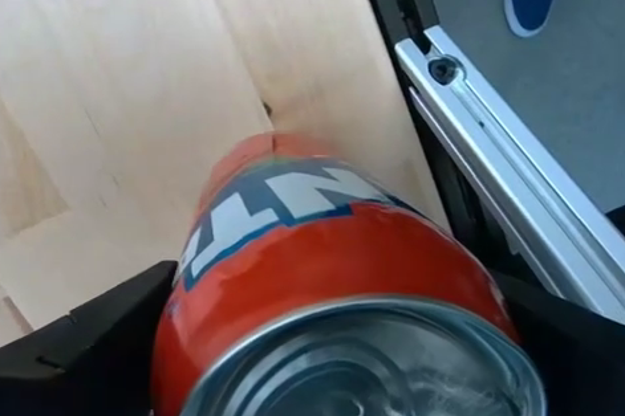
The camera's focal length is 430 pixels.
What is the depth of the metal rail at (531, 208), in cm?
13.3
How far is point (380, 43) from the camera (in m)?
0.167
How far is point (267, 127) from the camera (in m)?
0.173
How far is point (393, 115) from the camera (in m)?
0.176
